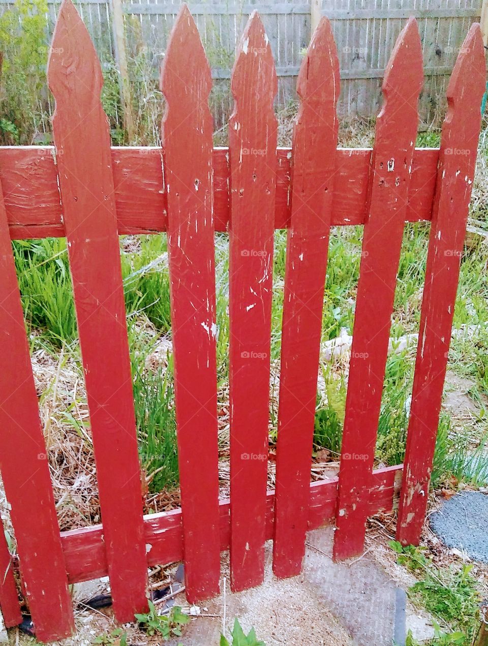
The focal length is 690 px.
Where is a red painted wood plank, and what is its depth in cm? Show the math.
Position in the image: (252, 295)
Edges: (248, 585), (256, 16)
Span in pixels = sqrt((256 - 248)**2 + (585 - 16)**2) = 569 px
Physical span ~ 101.5 cm
Depth = focal length * physical span / span in pixels = 690 * 101.5 / 569 = 123.1 cm
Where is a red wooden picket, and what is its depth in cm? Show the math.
Position in the image: (192, 294)
Edges: (183, 4), (202, 597)
Span in pixels = sqrt((202 - 183)**2 + (597 - 4)**2) = 593 px
Physical span ~ 102.5 cm
Depth = focal length * physical span / span in pixels = 690 * 102.5 / 593 = 119.3 cm
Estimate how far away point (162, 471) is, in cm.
155.3
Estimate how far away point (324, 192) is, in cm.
121.8
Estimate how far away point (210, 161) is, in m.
1.132
